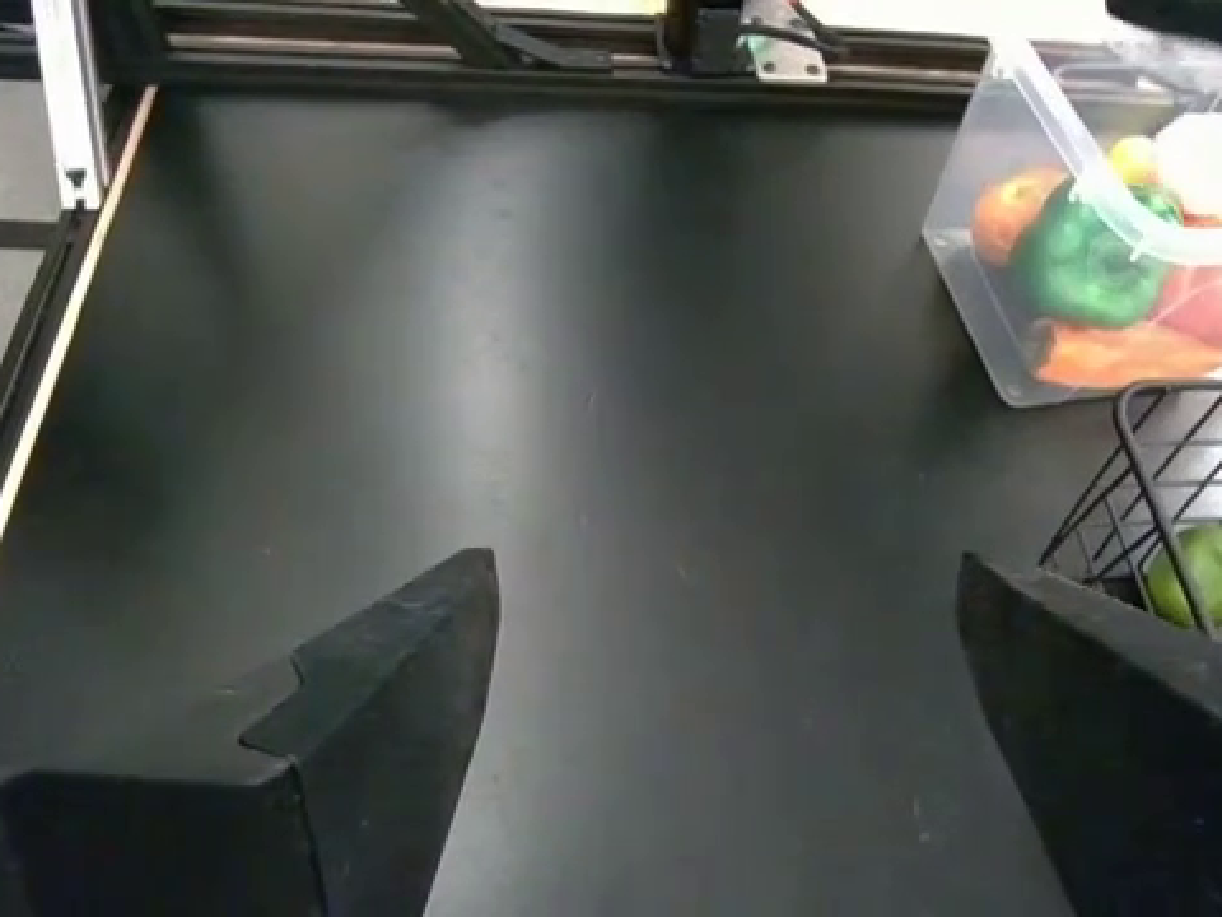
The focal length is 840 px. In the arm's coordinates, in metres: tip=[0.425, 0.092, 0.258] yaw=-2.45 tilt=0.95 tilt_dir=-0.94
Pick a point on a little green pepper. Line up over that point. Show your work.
Little green pepper: pixel (1090, 284)
Going straight down, the gripper lands at: (645, 868)
Gap right in the image ~ 0.203 m
Gap up in the image ~ 0.242 m
Image right, in the arm's axes = (cos(yaw), sin(yaw)) = (cos(-2.45), sin(-2.45)) = (-0.770, -0.638)
Image up, in the arm's axes = (-sin(yaw), cos(yaw)) = (0.638, -0.770)
Move = gap right * image right + gap up * image up = 0.203 * (-0.770, -0.638) + 0.242 * (0.638, -0.770) = (-0.002, -0.316) m
New position = tip + move = (0.425, 0.092) + (-0.002, -0.316) = (0.423, -0.224) m
Length of the move = sqrt((-0.002)**2 + (-0.316)**2) = 0.316 m
Lined up before moving (within 0.02 m)? 0.316 >= 0.02, so no
